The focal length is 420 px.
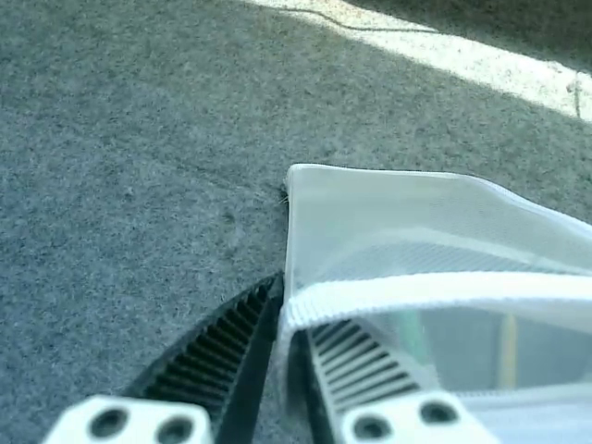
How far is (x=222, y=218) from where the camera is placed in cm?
28.8

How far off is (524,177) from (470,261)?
0.287ft

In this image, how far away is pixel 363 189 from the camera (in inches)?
10.99

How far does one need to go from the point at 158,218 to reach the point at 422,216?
6.99 inches

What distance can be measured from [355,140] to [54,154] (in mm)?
219

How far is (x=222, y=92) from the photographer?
0.323m

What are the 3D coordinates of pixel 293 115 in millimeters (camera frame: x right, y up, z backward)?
(-2, 81, -317)

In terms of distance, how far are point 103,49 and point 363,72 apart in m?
0.209

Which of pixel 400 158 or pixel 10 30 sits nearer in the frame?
pixel 400 158

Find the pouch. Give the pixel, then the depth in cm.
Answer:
(417, 231), 27.1 cm

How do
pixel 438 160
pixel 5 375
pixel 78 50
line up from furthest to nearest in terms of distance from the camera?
pixel 78 50
pixel 438 160
pixel 5 375

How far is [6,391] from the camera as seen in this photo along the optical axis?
0.249 metres

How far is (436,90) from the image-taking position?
0.327m

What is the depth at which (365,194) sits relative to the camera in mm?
277

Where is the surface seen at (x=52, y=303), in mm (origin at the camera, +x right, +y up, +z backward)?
(-155, -52, -267)

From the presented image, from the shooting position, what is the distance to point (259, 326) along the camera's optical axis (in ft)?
0.365

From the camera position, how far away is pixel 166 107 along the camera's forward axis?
317 millimetres

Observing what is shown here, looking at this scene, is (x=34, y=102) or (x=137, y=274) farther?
(x=34, y=102)
